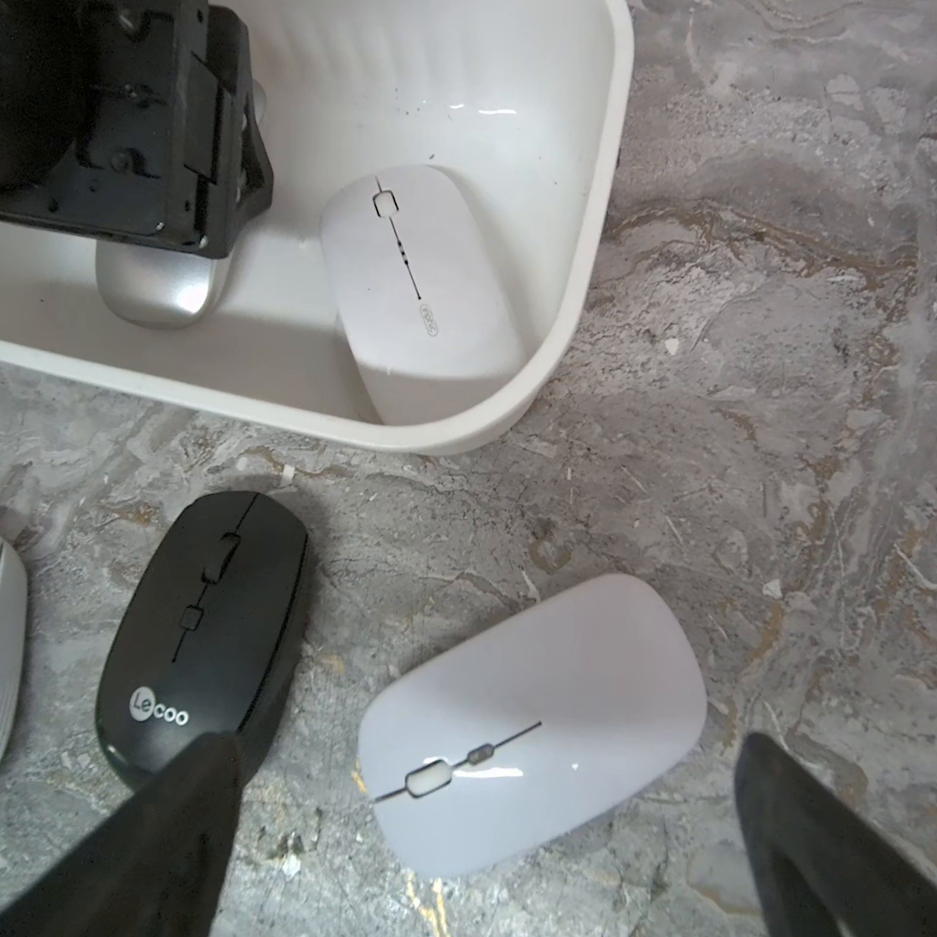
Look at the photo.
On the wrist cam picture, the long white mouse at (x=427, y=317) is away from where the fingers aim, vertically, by 4 centimetres up.
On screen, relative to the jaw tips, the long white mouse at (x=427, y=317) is higher.
